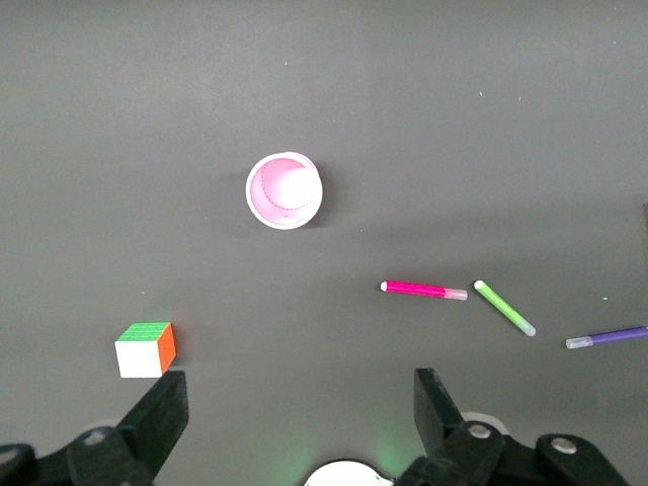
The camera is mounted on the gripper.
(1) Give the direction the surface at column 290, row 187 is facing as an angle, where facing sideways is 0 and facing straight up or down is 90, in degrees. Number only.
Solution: 88
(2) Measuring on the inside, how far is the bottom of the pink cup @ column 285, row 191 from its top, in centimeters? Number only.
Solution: 9.6
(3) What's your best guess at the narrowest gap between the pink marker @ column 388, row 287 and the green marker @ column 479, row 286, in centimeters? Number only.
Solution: 1.4
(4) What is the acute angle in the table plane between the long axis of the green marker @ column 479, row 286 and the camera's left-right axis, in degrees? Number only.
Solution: 41
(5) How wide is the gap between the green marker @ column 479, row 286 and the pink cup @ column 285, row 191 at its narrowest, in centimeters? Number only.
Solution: 27.3
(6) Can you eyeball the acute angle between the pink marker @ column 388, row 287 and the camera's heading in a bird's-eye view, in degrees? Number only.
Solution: 82
